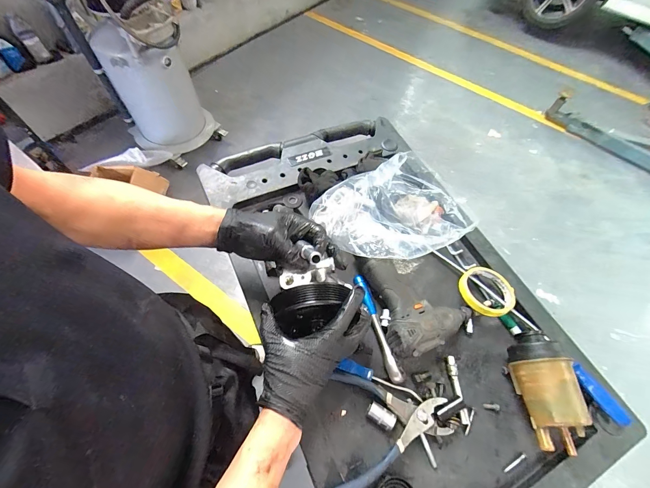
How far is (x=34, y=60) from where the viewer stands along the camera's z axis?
1620 mm

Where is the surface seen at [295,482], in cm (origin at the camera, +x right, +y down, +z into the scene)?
(-11.4, 91.5, 112.7)

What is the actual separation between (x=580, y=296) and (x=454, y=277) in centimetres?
159.6

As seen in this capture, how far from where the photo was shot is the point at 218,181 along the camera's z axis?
58.8 centimetres

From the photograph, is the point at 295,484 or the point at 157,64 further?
the point at 157,64

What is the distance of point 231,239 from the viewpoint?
1.343 feet

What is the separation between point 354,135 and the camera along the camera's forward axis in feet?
2.385

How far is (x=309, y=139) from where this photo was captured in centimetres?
68.2

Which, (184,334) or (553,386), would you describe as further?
(553,386)

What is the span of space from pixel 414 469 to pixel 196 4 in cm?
280.6

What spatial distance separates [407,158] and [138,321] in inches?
18.95

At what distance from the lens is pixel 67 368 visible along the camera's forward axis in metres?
0.190

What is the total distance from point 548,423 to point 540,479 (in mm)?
72

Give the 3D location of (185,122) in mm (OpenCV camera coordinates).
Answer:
(-763, -666, 1603)

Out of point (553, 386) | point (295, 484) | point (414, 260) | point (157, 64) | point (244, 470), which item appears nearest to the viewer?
point (244, 470)

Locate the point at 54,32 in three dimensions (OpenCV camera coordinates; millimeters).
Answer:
(-1479, -1158, 1604)

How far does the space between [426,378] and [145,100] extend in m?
1.776

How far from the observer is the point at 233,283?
1.515m

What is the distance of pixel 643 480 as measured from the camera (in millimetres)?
1213

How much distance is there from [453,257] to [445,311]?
14.3 centimetres

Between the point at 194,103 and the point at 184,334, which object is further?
the point at 194,103

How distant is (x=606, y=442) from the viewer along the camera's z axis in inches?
16.26

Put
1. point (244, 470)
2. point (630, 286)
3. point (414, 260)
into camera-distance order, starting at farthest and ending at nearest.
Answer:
point (630, 286), point (414, 260), point (244, 470)
